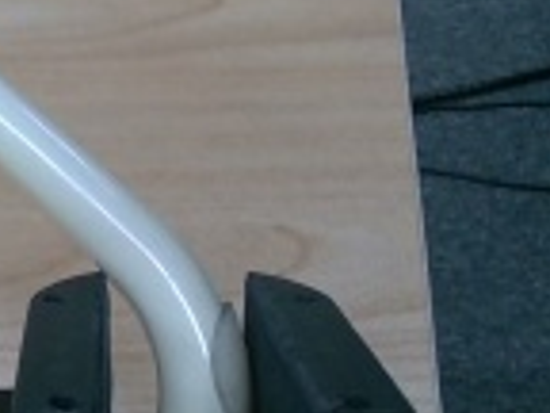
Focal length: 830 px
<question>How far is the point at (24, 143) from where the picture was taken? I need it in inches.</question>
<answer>roughly 3.9 in</answer>
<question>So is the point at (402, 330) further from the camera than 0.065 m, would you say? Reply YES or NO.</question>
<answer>YES</answer>
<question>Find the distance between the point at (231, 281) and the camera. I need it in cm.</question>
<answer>roughly 15.7 cm</answer>
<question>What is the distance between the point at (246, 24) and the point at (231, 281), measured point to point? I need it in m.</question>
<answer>roughly 0.063 m</answer>
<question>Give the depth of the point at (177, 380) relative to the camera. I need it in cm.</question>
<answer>roughly 9.4 cm</answer>
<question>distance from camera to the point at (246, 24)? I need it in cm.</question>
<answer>roughly 19.0 cm</answer>
